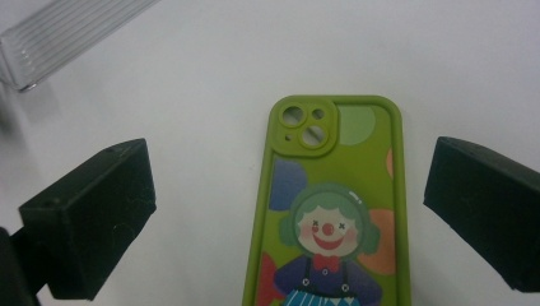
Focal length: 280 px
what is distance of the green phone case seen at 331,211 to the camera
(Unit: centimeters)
14.2 centimeters

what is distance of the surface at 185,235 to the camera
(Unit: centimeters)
16.2 centimeters

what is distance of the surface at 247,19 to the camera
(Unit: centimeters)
22.3 centimeters

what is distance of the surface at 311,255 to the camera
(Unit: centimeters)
13.5 centimeters

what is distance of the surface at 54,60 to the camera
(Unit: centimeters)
24.6 centimeters

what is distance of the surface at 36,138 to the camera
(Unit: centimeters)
21.6 centimeters

